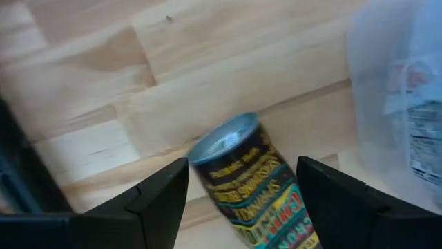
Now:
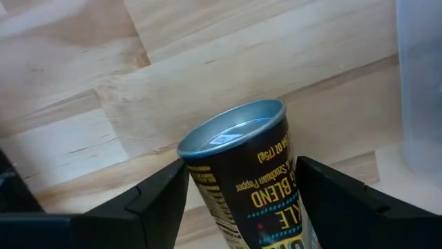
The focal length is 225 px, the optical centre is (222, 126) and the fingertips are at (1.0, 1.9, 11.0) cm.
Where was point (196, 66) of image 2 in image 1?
[193, 86]
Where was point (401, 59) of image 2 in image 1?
[353, 82]
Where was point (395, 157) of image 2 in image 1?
[353, 159]
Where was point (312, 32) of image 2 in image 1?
[285, 60]
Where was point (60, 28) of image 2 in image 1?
[88, 56]
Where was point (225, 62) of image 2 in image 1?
[217, 83]
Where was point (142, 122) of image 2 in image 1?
[151, 130]
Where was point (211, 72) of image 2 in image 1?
[205, 91]
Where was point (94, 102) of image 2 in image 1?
[112, 114]
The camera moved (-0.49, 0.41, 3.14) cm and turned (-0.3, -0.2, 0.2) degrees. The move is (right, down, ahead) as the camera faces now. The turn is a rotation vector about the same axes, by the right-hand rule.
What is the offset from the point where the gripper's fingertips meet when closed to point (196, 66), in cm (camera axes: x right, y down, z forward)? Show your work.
Same point in image 1: (193, 86)
Lens distortion: small
Without the rotation = (193, 86) rotated by (0.3, 0.2, -0.2) degrees = (194, 85)
Disparity in y = 85 - 66 = 19 px
Pixels from centre = 85 - 126 = -41 px
Depth = (focal length * move down - pixels from centre * move ahead) / disparity = (225 * 0.41 - (-41) * 3.14) / 19 = (92.25 - (-128.74)) / 19 = 220.99 / 19 = 11.6 cm
Right of the camera = (x - centre x) * depth / focal length = (196 - 222) * 11.6 / 225 = -1.3 cm
Down from the camera = (y - centre y) * depth / focal length = (66 - 126) * 11.6 / 225 = -3.1 cm
From the fingertips = (right, down, depth) - fingertips = (-1.3, -3.1, 11.6) - (1.0, 1.9, 11.0) = (-2.3, -5.0, 0.6) cm
If I closed now, would that point be between the fingertips? no
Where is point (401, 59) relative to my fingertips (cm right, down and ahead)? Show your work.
Same point in image 1: (353, 82)
Lens distortion: small
Without the rotation = (353, 82) rotated by (0.3, 0.2, -0.2) degrees = (354, 80)
Disparity in x = 354 - 401 = -47 px
Pixels from centre = 354 - 222 = 132 px
Depth = (focal length * move right - pixels from centre * move ahead) / disparity = (225 * (-0.49) - 132 * 3.14) / (-47) = (-110.25 - 414.48) / (-47) = -524.73 / (-47) = 11.2 cm
Right of the camera: about 9.1 cm
Down from the camera: about -3.3 cm
From the fingertips = (right, down, depth) - fingertips = (9.1, -3.3, 11.2) - (1.0, 1.9, 11.0) = (8.1, -5.2, 0.2) cm
If I closed now, would that point be between the fingertips? no
